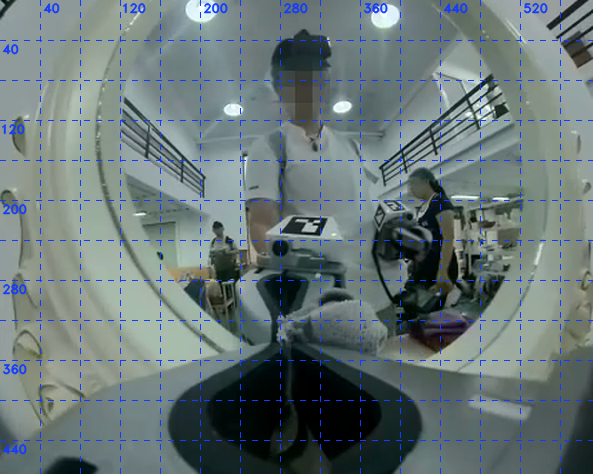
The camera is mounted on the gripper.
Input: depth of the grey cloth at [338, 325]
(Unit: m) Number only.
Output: 0.11
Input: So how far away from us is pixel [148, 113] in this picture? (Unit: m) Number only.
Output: 3.06
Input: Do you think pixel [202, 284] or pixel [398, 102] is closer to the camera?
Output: pixel [202, 284]
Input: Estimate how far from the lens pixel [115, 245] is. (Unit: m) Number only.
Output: 0.09
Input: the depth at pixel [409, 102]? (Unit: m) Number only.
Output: 4.60
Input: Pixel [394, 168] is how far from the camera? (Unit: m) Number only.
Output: 5.67
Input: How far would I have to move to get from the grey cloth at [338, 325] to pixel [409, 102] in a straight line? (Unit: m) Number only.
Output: 6.57
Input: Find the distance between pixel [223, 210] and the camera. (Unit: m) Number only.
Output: 5.88
